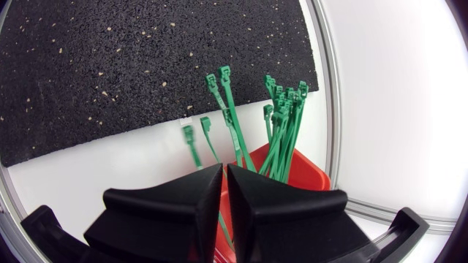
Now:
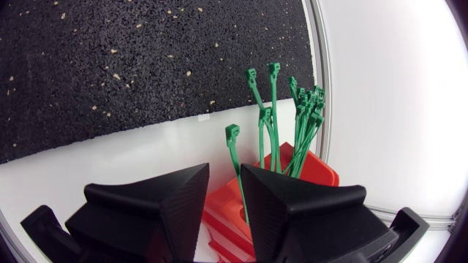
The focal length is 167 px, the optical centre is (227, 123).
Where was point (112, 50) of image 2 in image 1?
[100, 73]
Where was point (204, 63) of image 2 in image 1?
[179, 73]
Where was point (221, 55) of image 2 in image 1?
[197, 62]
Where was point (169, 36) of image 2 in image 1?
[144, 54]
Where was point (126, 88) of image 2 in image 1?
[112, 102]
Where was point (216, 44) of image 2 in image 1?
[191, 54]
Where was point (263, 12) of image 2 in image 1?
[245, 13]
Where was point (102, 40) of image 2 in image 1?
[91, 66]
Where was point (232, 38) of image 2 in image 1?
[208, 45]
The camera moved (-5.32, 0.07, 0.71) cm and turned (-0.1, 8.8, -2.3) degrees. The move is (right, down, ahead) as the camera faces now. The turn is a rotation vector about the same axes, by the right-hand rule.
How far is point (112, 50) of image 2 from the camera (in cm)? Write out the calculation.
In image 1: (100, 73)
Lens distortion: too large to triangulate
Depth ≈ 9.5 cm
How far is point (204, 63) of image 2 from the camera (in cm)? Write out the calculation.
In image 1: (179, 73)
Lens distortion: small
Corrected for the turn = (179, 73) rotated by (0.1, -8.8, 2.3) degrees = (152, 67)
Disparity in x = 152 - 204 = -52 px
Pixels from centre = 152 - 227 = -75 px
Depth = (focal length × move right - pixels from centre × move ahead) / disparity = (167 × (-5.32) - (-75) × 0.71) / (-52) = (-888.44 - (-53.25)) / (-52) = -835.19 / (-52) = 16.1 cm
